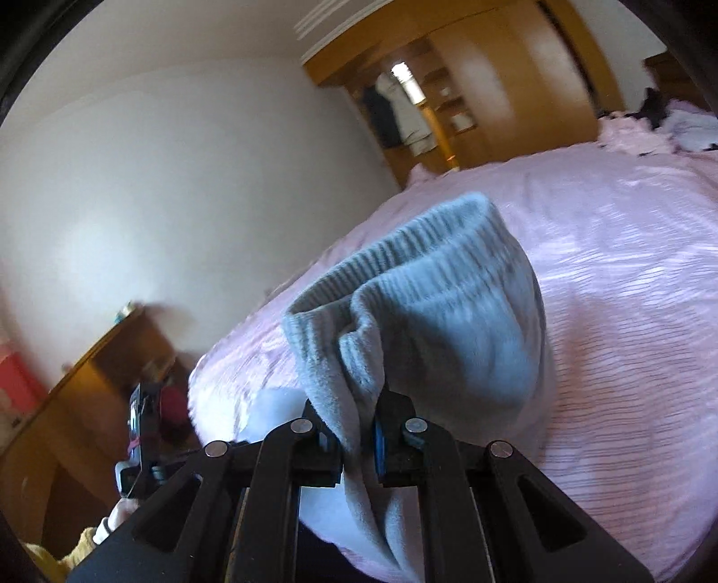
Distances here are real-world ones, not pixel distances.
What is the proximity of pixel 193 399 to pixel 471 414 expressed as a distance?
0.753 meters

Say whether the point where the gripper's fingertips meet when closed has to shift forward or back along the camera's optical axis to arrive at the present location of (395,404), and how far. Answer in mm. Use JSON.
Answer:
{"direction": "back", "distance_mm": 40}

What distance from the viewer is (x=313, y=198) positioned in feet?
7.842

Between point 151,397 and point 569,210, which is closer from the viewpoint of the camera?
point 151,397

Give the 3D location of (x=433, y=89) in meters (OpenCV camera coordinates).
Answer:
(0.825, -2.368, 2.337)

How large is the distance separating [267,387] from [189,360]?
138.0 cm

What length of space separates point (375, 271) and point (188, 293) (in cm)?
177.7

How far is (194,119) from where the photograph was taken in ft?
5.015

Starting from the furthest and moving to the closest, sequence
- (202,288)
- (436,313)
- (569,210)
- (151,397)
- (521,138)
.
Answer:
(521,138) → (202,288) → (569,210) → (151,397) → (436,313)

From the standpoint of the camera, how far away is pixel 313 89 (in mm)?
2495

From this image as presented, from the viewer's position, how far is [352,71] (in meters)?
2.520

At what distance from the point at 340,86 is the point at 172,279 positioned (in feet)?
10.438

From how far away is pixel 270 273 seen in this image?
6.563 ft

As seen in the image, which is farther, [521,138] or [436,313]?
[521,138]

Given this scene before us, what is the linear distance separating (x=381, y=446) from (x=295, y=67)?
12.028 feet

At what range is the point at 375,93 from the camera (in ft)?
8.144

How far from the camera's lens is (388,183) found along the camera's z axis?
333.5cm

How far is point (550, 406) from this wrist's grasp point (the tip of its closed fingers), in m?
0.179

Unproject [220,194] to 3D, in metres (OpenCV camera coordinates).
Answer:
(-1.016, -0.769, 1.723)

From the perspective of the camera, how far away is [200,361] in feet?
2.359

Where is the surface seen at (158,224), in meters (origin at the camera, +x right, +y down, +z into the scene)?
(-1.301, -0.492, 1.380)

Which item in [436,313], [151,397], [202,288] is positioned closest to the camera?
[436,313]

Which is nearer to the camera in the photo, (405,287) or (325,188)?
(405,287)

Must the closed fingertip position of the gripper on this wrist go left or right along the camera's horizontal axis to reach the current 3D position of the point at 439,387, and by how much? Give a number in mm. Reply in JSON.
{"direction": "right", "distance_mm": 36}

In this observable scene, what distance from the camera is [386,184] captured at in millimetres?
3295

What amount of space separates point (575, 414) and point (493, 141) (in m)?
2.773

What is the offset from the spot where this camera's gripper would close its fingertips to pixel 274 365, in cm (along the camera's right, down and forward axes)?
(-16.5, 9.0, 37.5)
